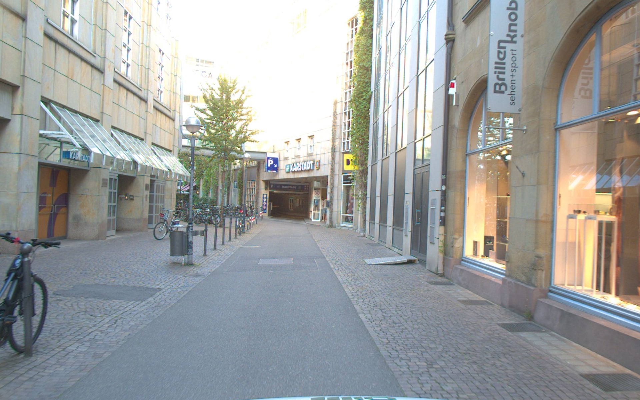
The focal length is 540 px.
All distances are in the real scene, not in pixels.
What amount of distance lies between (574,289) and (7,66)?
1250cm

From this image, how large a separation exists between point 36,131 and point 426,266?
405 inches

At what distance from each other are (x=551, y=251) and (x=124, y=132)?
58.2 feet

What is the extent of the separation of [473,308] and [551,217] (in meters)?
1.75

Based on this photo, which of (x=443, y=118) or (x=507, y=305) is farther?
(x=443, y=118)

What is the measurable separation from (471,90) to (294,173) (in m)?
31.0

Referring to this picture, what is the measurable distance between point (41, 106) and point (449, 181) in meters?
10.4

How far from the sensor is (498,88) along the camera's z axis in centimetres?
775

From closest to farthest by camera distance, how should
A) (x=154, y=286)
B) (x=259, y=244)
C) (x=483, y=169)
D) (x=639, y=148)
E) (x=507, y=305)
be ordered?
1. (x=639, y=148)
2. (x=507, y=305)
3. (x=154, y=286)
4. (x=483, y=169)
5. (x=259, y=244)

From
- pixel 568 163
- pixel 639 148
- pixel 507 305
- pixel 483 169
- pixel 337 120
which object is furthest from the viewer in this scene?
pixel 337 120

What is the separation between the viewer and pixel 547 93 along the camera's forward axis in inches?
286

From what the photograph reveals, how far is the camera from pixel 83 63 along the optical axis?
1665 cm

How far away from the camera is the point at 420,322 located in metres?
7.01

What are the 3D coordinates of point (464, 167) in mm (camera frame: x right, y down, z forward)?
(2893, -586, 11148)

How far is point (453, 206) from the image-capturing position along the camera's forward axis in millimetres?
11331

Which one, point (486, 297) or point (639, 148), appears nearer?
point (639, 148)

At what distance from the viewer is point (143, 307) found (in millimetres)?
7962

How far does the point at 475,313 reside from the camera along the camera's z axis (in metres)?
7.69

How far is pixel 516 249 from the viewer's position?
26.4 ft

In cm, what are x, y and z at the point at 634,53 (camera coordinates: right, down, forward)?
(394, -173, 686)

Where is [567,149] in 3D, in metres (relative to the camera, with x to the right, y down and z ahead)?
(3.29, -0.61, 7.31)

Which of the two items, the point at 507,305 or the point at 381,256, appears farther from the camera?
the point at 381,256

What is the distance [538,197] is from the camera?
7401 millimetres
